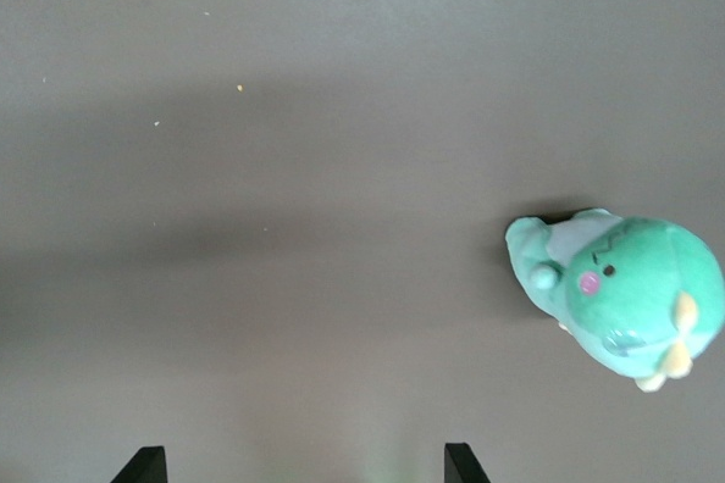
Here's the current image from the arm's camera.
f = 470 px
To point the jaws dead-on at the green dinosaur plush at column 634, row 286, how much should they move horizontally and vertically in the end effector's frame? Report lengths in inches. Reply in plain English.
Aligning the claw with the green dinosaur plush at column 634, row 286 in the gripper frame takes 8.5in right and 1.5in up.
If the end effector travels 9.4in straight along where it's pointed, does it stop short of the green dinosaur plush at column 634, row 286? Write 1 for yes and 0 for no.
0
